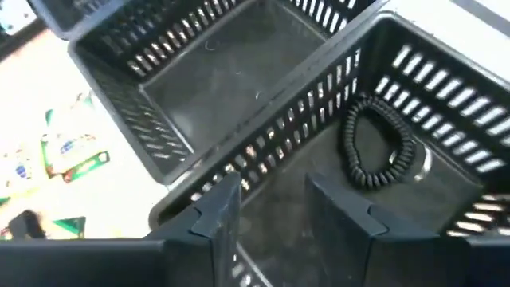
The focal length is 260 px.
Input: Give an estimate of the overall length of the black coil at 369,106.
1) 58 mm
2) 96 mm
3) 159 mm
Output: 2
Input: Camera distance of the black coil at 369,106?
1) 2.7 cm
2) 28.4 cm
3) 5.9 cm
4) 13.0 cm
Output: 2
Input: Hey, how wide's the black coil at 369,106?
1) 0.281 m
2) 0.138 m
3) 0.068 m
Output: 3
